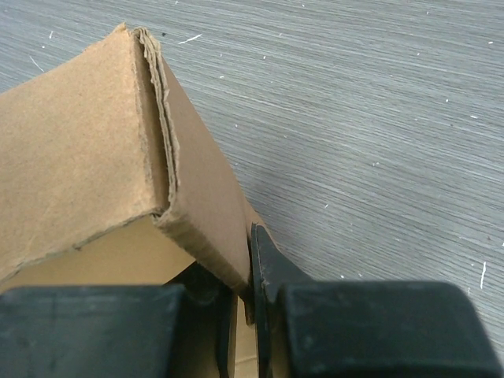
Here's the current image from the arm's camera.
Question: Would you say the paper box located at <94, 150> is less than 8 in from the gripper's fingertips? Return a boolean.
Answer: True

